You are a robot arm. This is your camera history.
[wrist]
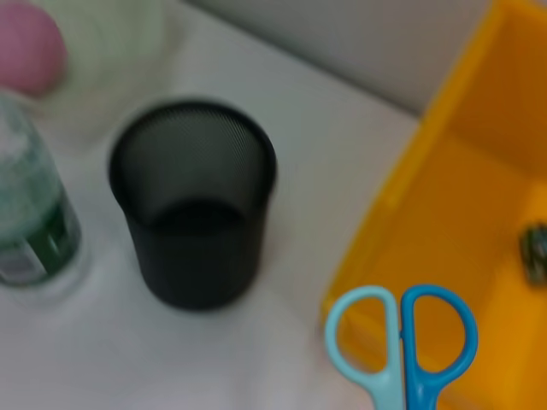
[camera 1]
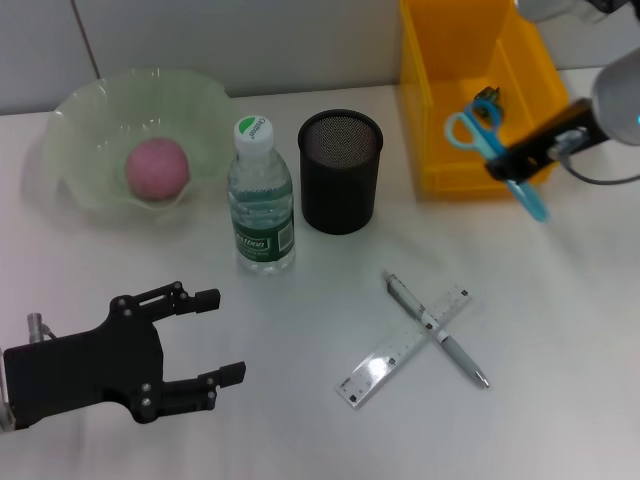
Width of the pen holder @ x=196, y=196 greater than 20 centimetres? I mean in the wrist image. no
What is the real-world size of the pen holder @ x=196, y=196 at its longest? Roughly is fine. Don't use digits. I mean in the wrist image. twelve centimetres
